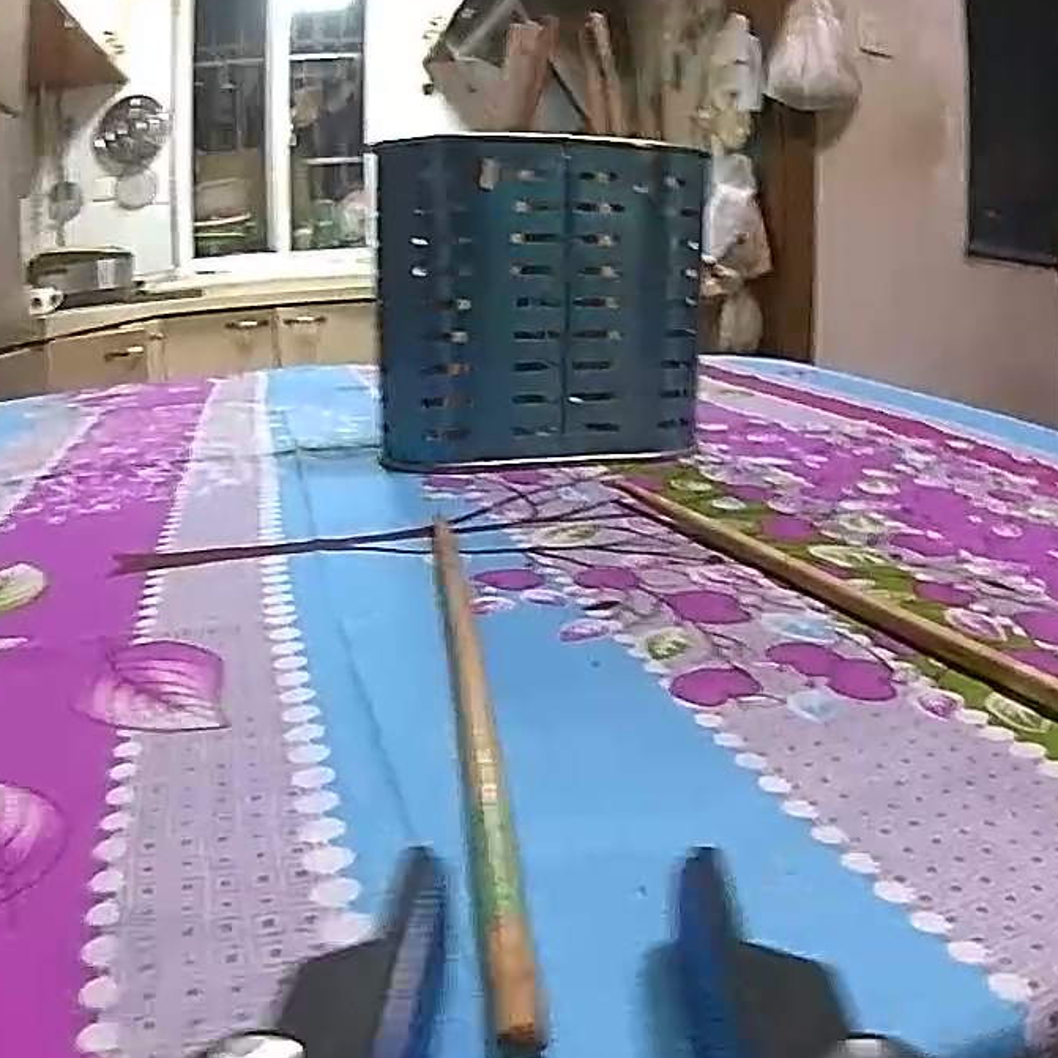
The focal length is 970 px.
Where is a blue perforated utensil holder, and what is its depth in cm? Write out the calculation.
Position in the image: (538, 265)
Opposite edges: (379, 302), (698, 297)
Span in pixels = sqrt((698 - 379)^2 + (302 - 297)^2) = 319 px
Real span ≈ 13.5 cm
Distance = focal length * real span / span in pixels = 970 * 13.5 / 319 = 41.1 cm
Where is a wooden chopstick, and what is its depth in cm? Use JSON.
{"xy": [511, 984], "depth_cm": 11.4}
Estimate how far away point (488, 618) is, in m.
0.24
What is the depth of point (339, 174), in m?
3.43
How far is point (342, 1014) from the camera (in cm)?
9.2
